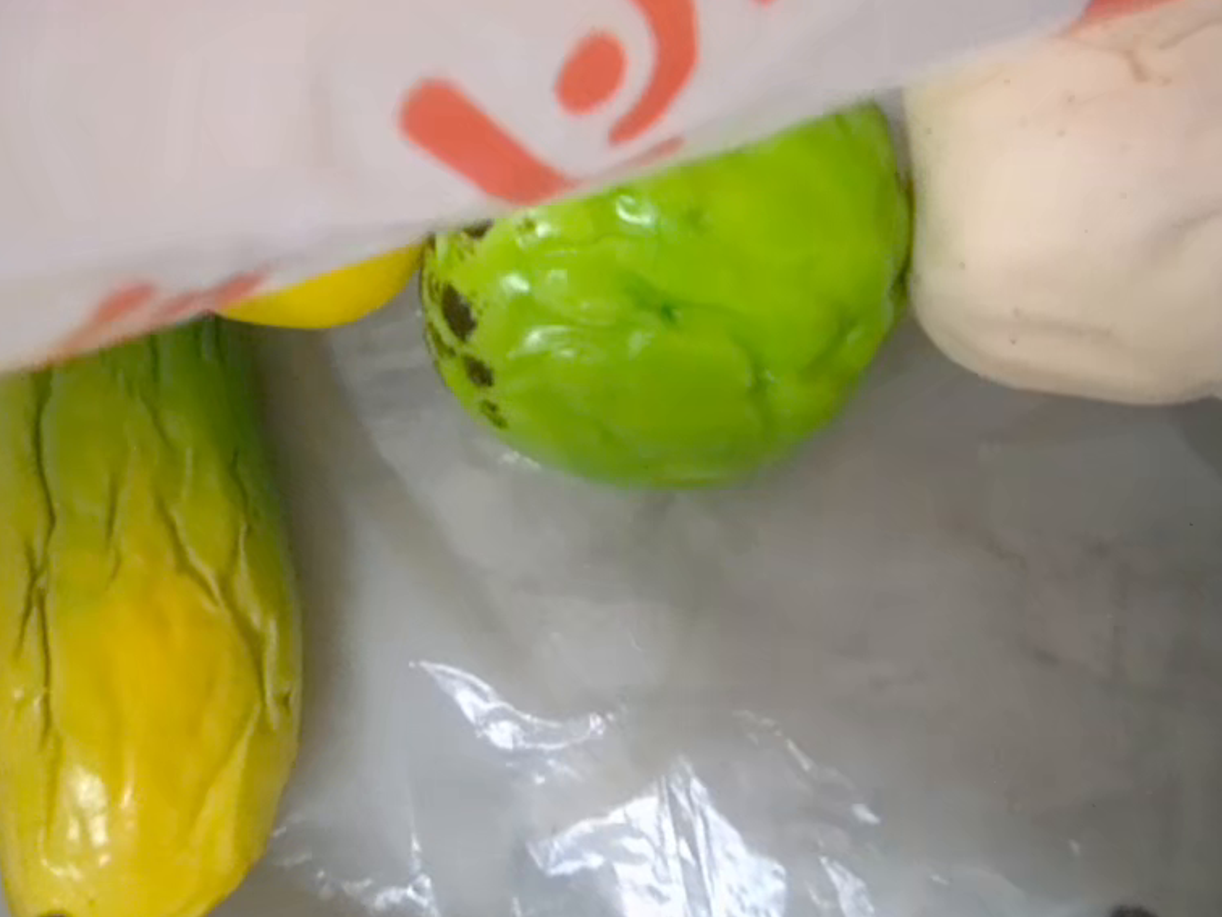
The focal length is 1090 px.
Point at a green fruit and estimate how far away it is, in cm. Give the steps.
Location: (653, 324)
Edge pixels: (458, 398), (905, 258)
Size in pixels = sqrt((905 - 458)**2 + (398 - 258)**2) = 468 px
True size ~ 6.5 cm
Depth = focal length * true size / size in pixels = 1090 * 6.5 / 468 = 15.1 cm
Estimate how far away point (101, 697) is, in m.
0.150
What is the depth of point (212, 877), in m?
0.156
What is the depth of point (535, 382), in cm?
15.0
